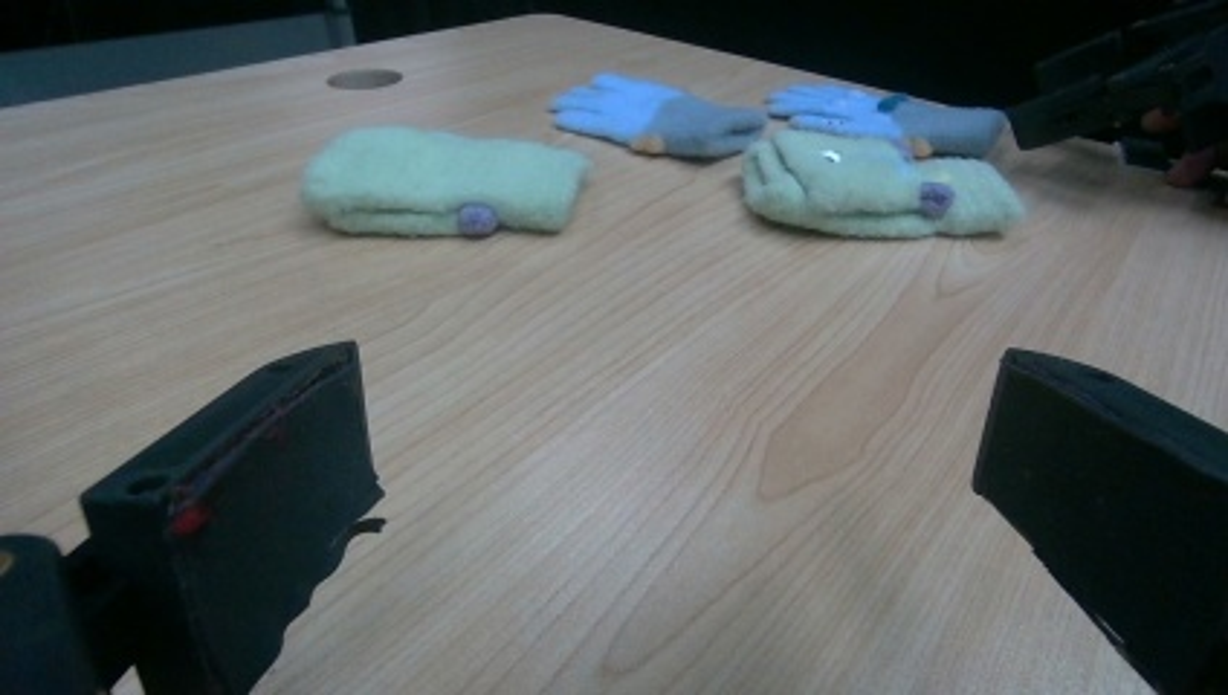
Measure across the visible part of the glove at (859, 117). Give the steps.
Physical size ≈ 12.9 cm
Edge pixels: (767, 104), (996, 138)
Size in pixels = sqrt((996 - 767)^2 + (138 - 104)^2) = 232 px
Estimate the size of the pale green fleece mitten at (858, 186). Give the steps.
Physical size ≈ 12.1 cm
Edge pixels: (741, 173), (1020, 206)
Size in pixels = sqrt((1020 - 741)^2 + (206 - 173)^2) = 281 px
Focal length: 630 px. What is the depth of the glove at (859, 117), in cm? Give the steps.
Depth = focal length * physical size / size in pixels = 630 * 12.9 / 232 = 35.0 cm
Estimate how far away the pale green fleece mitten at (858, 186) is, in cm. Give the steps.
Depth = focal length * physical size / size in pixels = 630 * 12.1 / 281 = 27.1 cm
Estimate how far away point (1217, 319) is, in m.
0.233
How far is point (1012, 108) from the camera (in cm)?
31.3
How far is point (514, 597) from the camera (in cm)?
13.6
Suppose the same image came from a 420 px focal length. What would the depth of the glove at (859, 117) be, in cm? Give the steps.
Depth = focal length * physical size / size in pixels = 420 * 12.9 / 232 = 23.4 cm
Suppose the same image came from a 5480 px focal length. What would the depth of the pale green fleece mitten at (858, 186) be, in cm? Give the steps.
Depth = focal length * physical size / size in pixels = 5480 * 12.1 / 281 = 236.0 cm
